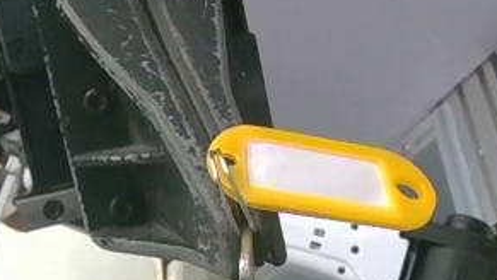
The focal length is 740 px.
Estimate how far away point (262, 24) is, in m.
0.738
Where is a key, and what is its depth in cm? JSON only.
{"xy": [323, 176], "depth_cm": 15.1}
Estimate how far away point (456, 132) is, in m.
0.786
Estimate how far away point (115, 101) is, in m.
0.202
